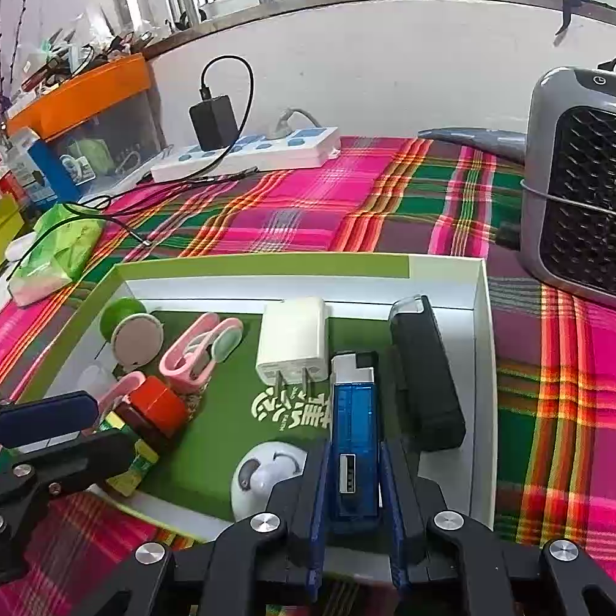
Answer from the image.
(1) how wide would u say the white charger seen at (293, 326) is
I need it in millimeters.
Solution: The white charger seen at (293, 326): about 32 mm.
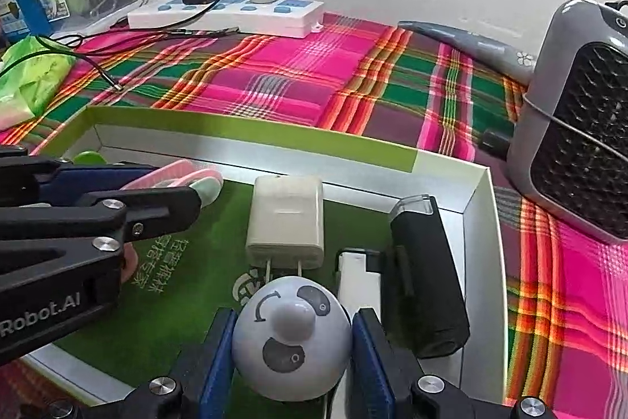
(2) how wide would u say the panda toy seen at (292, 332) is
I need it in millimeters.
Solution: The panda toy seen at (292, 332): about 38 mm.
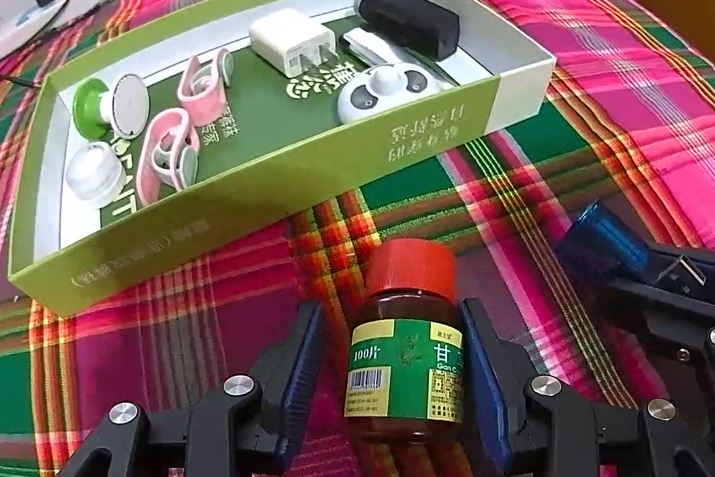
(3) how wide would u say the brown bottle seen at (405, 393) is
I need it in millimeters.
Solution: The brown bottle seen at (405, 393): about 28 mm.
